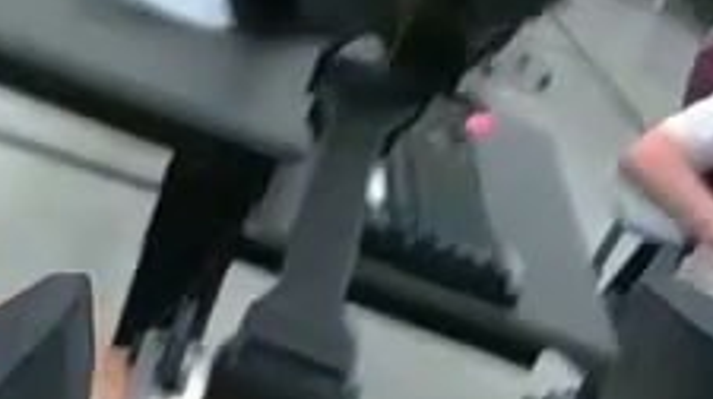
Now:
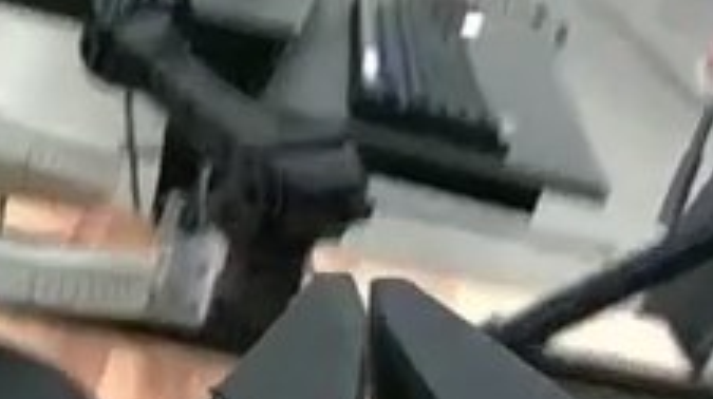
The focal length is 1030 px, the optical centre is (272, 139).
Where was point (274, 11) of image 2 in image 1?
[279, 125]
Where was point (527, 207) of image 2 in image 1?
[526, 363]
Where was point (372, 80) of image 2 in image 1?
[376, 210]
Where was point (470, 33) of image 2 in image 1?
[477, 146]
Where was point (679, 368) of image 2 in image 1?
out of view
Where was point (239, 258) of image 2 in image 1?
out of view
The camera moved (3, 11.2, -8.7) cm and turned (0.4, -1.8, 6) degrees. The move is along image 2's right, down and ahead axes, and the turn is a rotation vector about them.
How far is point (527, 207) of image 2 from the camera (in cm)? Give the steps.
In image 1: (526, 363)
Lens distortion: small
Corrected for the turn = (526, 363) rotated by (-0.4, 1.8, -6) degrees = (584, 343)
Disparity in y = 343 - 207 = 136 px
Pixels from centre = 343 - 139 = 204 px
Depth = (focal length · move down - pixels from centre · move ahead) / disparity = (1030 · 11.2 - 204 · (-8.7)) / 136 = (11536 - (-1774.8)) / 136 = 13310.8 / 136 = 97.9 cm
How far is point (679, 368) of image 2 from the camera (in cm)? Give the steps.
In image 1: out of view, so can't triangulate
Estimated depth ≈ 79.4 cm
